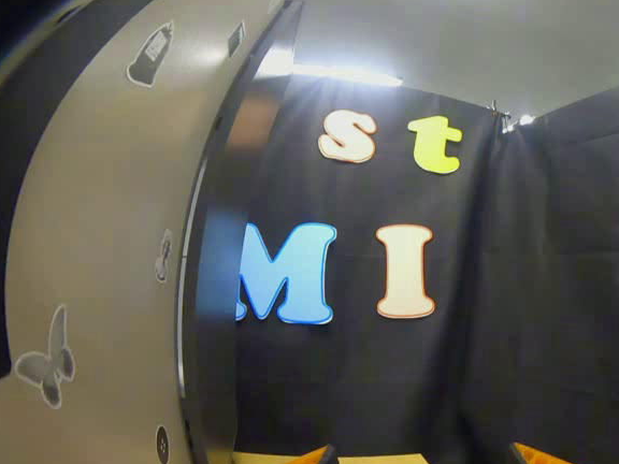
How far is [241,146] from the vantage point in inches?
18.24

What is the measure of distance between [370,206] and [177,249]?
745 millimetres

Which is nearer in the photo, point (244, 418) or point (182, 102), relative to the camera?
point (182, 102)

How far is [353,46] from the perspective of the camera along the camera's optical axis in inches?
80.48

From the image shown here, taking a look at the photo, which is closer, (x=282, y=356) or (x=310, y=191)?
(x=282, y=356)

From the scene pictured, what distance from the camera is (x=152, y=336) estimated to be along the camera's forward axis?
0.864 ft

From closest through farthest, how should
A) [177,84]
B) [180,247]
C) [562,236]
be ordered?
[177,84] → [180,247] → [562,236]

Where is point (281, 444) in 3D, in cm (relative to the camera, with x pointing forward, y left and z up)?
(74.7, 12.0, -60.5)

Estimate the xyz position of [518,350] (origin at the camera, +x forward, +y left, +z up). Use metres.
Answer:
(0.713, -0.528, -0.340)

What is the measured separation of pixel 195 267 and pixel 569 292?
80.8 cm

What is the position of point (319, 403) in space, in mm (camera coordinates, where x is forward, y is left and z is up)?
(792, -1, -492)

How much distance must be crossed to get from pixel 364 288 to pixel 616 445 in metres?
0.79

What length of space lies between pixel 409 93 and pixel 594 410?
1.32 metres

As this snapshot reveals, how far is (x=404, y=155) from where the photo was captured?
3.561 feet

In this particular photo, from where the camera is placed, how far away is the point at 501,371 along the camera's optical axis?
725 mm

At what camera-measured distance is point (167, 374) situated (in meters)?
0.29

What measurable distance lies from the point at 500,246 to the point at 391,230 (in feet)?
1.07

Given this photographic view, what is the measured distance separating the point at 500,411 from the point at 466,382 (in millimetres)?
142

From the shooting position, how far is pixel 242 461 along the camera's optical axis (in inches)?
22.26

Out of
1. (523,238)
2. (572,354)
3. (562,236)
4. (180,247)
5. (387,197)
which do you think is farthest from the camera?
(387,197)

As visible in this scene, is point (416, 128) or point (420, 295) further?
point (416, 128)

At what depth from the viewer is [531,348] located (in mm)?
680

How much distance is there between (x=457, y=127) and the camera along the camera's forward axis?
1152 mm
